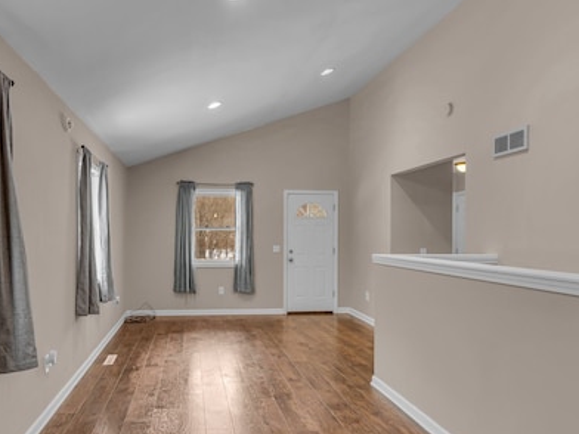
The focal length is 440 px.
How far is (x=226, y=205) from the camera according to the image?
6.92 meters

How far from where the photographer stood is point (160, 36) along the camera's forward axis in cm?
280

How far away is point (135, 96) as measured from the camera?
3.64 meters

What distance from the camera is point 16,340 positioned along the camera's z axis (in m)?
2.00

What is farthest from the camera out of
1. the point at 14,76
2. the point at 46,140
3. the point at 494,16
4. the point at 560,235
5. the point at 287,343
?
the point at 287,343

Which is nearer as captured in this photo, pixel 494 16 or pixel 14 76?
pixel 14 76

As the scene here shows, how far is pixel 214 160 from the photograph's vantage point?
683 centimetres

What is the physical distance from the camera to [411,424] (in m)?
3.06

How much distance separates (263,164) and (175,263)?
6.78 ft

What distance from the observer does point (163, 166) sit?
6.67 meters

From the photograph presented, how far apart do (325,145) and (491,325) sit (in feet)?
16.5

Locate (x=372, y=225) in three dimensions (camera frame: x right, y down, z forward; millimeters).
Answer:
(1129, 129, 6487)

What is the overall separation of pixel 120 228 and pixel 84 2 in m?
4.22

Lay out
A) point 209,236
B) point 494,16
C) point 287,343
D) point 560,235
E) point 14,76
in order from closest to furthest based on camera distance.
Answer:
1. point 14,76
2. point 560,235
3. point 494,16
4. point 287,343
5. point 209,236

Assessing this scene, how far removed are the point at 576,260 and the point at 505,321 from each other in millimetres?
1324

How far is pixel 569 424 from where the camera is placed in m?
2.03

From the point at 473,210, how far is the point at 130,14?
3475mm

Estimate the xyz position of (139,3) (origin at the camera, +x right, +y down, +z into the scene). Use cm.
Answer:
(-81, -114, 234)

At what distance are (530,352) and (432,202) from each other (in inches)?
155

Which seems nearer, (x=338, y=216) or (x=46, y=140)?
(x=46, y=140)

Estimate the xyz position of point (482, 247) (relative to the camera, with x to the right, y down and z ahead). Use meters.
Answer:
(1.73, 0.29, 4.36)

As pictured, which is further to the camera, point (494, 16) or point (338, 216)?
point (338, 216)

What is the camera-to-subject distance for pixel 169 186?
6666mm
